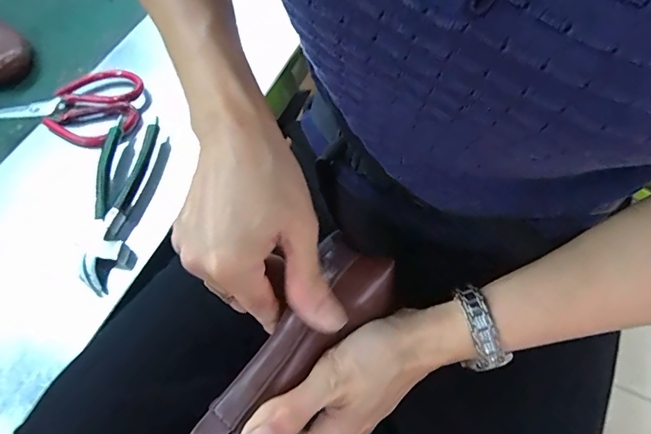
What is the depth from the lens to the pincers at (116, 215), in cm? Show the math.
Opposite edges: (158, 120), (97, 295)
Physical span across the line of sight: about 18.1 cm
Apparent span = sqrt((158 - 97)^2 + (295 - 120)^2) = 185 px
Focal length: about 440 px
Depth = focal length * physical span / apparent span = 440 * 18.1 / 185 = 43.0 cm
